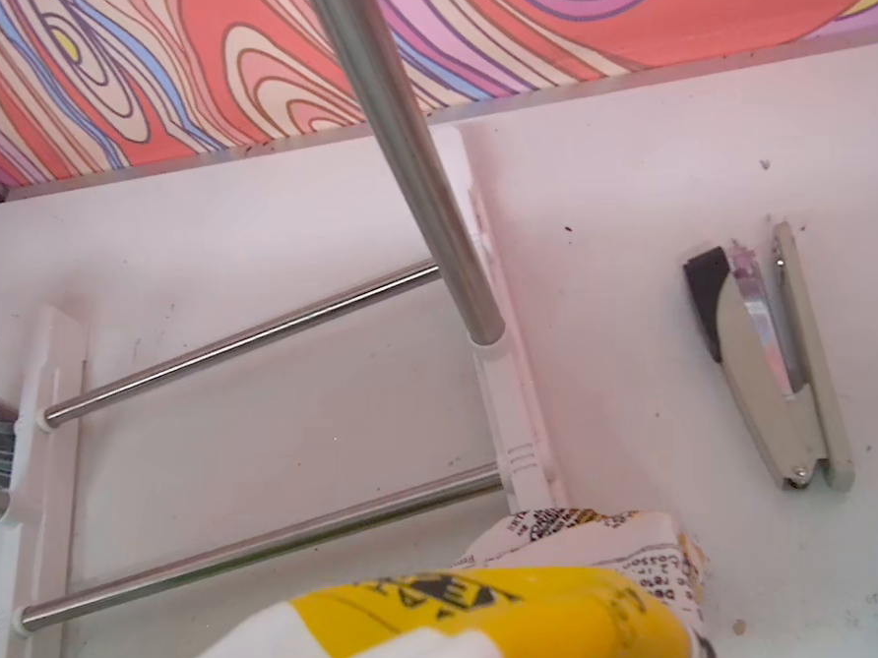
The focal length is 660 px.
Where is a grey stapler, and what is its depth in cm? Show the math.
Pixel: (765, 336)
Edge pixels: (736, 244), (801, 487)
Size in pixels = √((801 - 736)² + (487 - 244)²) = 252 px
Actual size ≈ 14.6 cm
Distance from the camera = focal length × actual size / size in pixels = 660 × 14.6 / 252 = 38.2 cm
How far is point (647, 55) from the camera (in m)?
0.550
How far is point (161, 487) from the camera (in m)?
0.531
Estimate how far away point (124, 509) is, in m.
0.536
